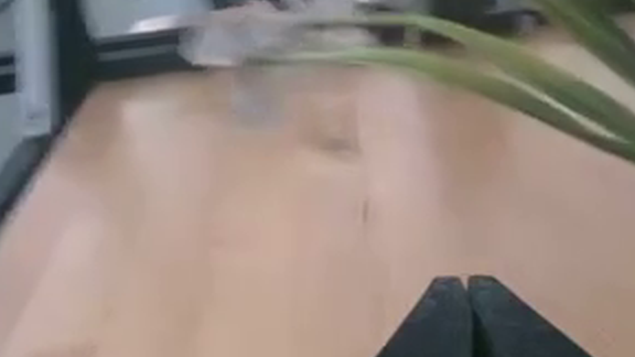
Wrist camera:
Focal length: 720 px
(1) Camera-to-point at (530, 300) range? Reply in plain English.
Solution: Estimated at 0.334 m.
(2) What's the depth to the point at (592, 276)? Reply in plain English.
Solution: Somewhere near 0.342 m.
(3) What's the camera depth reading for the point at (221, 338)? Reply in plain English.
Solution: About 0.349 m.
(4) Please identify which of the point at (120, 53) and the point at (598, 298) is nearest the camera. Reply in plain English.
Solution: The closer one is the point at (598, 298).
